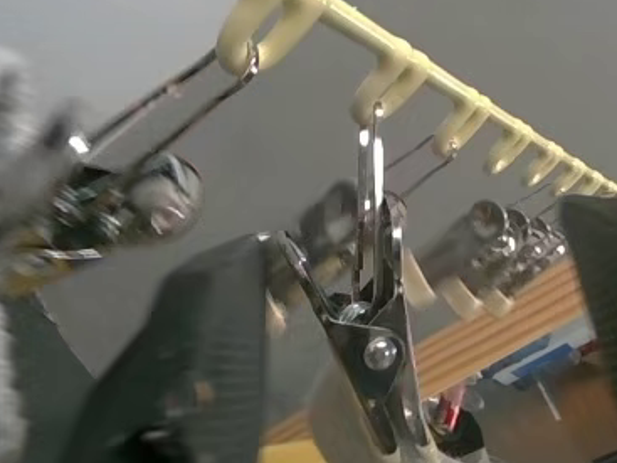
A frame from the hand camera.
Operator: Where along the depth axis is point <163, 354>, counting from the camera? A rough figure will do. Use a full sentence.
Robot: In camera coordinates, point <163, 354> has a depth of 0.08 metres.
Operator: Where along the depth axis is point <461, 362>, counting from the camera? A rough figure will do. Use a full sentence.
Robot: In camera coordinates, point <461, 362> has a depth of 0.53 metres.
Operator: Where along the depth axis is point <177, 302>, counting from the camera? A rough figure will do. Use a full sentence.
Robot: In camera coordinates, point <177, 302> has a depth of 0.09 metres.
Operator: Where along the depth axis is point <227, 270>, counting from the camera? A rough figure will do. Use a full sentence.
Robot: In camera coordinates, point <227, 270> has a depth of 0.10 metres.
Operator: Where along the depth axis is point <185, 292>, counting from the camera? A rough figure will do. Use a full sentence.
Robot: In camera coordinates, point <185, 292> has a depth of 0.09 metres.
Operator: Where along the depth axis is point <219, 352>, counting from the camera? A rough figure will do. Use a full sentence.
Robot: In camera coordinates, point <219, 352> has a depth of 0.09 metres.
